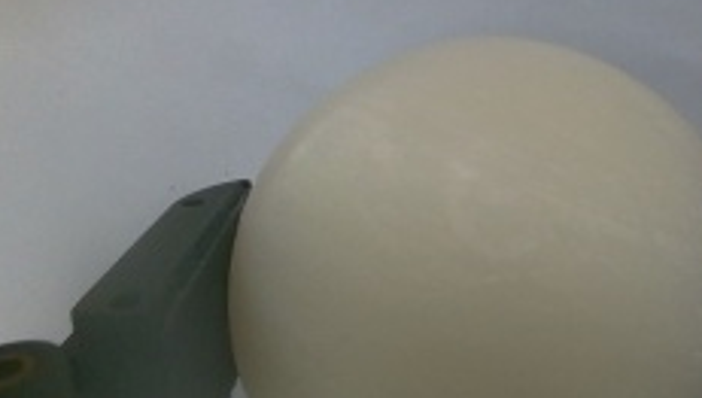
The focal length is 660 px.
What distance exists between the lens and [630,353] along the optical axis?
0.07 meters

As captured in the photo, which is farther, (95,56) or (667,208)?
(95,56)

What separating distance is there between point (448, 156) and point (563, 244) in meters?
0.02

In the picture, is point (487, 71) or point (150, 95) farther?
point (150, 95)

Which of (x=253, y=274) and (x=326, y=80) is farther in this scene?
(x=326, y=80)

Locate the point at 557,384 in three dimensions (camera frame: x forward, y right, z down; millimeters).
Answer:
(67, 21, 19)

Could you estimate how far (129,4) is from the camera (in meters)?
0.14

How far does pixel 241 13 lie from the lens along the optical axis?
136mm

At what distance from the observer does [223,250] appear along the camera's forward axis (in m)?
0.09

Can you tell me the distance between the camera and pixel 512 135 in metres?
0.07

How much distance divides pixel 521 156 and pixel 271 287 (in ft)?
0.11

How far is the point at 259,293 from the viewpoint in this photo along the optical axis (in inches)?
3.15

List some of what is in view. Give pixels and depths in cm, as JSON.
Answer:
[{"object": "ball", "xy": [490, 287], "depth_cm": 6.9}]

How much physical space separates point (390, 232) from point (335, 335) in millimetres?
13

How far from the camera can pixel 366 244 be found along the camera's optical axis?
0.241 ft

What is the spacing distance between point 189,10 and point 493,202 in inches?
3.67

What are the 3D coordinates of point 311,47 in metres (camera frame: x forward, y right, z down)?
(0.131, -0.007, -0.030)

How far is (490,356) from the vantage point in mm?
69
